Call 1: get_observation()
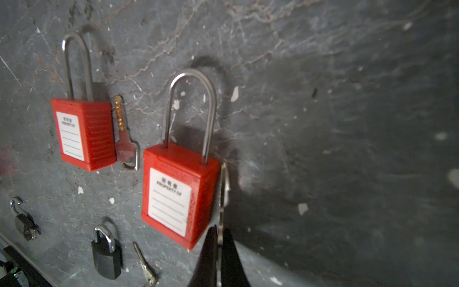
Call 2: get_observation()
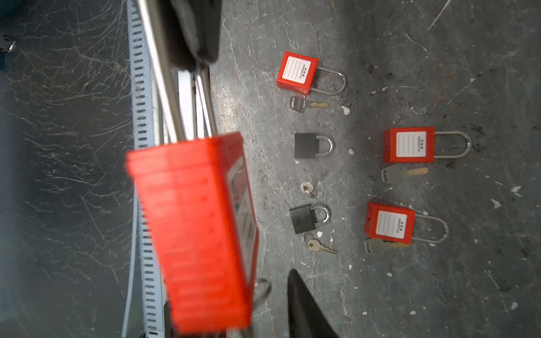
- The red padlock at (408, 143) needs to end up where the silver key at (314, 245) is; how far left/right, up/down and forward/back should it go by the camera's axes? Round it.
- Left 0.10 metres; down 0.13 metres; forward 0.04 metres
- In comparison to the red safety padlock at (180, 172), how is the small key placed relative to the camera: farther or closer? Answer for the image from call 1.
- Farther
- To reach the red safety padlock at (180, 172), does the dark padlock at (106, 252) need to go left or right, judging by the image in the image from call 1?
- Right
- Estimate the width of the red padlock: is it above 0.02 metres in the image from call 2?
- Yes
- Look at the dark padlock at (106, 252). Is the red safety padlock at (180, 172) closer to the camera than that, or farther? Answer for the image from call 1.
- Closer
